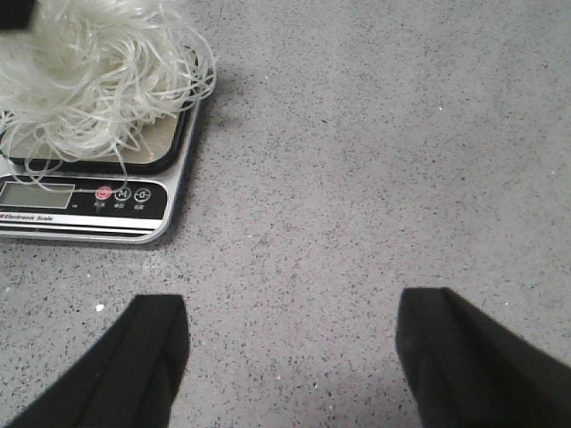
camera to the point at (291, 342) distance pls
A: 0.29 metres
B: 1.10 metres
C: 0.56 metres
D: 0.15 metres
A: 0.29 metres
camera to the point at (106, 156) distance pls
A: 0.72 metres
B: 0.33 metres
B: 0.33 metres
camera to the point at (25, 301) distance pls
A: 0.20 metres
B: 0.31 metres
B: 0.31 metres
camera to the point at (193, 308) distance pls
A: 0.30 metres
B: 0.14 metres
A: 0.30 metres
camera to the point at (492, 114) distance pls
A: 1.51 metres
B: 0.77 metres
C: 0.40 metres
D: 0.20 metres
C: 0.40 metres
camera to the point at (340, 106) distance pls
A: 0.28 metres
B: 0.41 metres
B: 0.41 metres
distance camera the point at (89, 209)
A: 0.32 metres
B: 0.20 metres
A: 0.32 metres
